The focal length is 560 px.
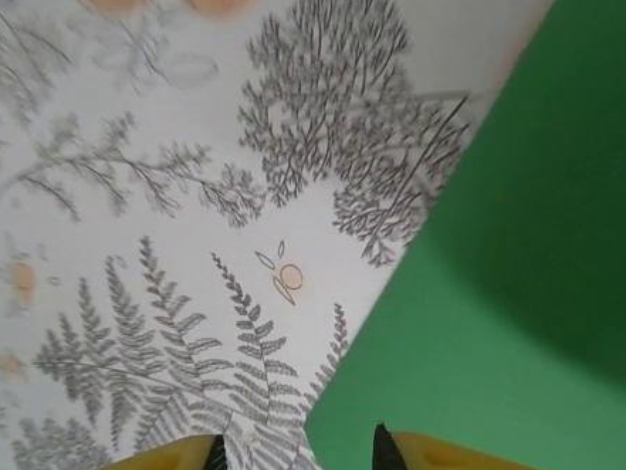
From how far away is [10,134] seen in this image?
8.18 inches

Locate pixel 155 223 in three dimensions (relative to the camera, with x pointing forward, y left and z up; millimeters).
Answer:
(181, 52, 4)

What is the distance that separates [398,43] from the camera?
0.442 ft

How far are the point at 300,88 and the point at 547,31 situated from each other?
0.200ft

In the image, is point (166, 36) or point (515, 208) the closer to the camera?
point (515, 208)

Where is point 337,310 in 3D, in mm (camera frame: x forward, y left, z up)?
(155, -7, -21)

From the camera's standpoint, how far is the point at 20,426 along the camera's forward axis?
0.239 m

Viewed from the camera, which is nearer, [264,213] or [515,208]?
[515,208]

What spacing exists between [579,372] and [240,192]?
10.0cm

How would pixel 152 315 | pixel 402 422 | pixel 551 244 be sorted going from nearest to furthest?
pixel 551 244
pixel 402 422
pixel 152 315

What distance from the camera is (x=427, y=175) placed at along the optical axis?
137 mm

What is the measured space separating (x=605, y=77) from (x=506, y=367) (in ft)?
0.220

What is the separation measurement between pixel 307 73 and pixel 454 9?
0.131 ft

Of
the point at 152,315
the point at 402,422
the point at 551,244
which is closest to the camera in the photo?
the point at 551,244

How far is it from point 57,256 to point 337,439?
0.411 ft

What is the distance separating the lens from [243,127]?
159 mm

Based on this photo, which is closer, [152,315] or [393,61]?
[393,61]

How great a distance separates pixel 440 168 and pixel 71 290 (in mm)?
146

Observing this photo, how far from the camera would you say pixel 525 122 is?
12.3cm

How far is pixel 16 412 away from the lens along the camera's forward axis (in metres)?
0.239

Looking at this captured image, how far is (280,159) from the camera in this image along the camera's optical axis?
0.508ft

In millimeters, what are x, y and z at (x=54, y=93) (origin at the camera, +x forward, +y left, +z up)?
(193, 91, 50)

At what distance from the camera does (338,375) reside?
158 millimetres
